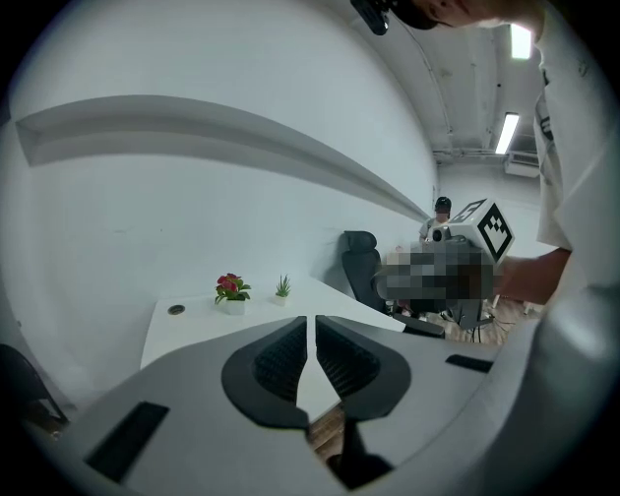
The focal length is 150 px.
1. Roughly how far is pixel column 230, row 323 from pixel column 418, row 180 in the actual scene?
254.5 cm
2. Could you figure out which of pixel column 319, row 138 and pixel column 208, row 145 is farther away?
pixel column 319, row 138
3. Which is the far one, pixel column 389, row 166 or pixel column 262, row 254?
pixel column 389, row 166
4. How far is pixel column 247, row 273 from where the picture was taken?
68.6 cm
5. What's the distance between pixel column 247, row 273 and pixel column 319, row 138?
72.6 cm
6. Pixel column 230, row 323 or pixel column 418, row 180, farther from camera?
pixel column 418, row 180
